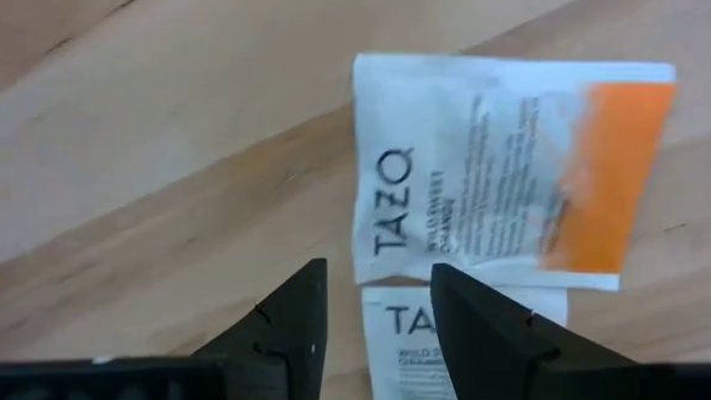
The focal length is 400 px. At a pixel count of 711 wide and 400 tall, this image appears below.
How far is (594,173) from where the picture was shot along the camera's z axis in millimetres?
113

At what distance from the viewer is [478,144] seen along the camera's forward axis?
4.28 inches

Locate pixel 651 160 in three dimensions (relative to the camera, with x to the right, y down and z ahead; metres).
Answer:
(0.087, -0.012, 0.117)

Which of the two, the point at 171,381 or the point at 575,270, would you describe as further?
the point at 575,270

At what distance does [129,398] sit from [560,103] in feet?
0.365

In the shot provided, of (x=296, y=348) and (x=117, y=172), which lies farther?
(x=117, y=172)

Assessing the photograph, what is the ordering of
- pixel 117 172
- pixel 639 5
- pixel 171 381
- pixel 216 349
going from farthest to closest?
pixel 117 172, pixel 639 5, pixel 216 349, pixel 171 381

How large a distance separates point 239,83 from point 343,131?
0.034 m

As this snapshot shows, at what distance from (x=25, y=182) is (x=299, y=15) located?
111 millimetres

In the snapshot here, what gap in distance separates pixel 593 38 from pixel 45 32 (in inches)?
6.12

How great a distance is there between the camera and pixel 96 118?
0.124m

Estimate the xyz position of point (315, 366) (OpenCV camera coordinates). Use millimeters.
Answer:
(-9, 36, 85)

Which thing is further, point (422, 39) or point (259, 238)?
point (259, 238)

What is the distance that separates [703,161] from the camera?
0.387 ft

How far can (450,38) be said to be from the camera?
11.0 centimetres

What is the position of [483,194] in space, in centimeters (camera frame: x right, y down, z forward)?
(3.7, -0.2, 11.4)

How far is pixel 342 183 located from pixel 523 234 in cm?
5.8

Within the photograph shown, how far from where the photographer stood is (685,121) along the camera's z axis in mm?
114

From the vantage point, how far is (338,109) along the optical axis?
0.391 ft

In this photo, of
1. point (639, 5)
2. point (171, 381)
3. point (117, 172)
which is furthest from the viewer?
point (117, 172)

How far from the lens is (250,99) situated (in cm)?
12.0

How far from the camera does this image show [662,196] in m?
0.123

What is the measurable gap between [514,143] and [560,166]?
0.051 ft
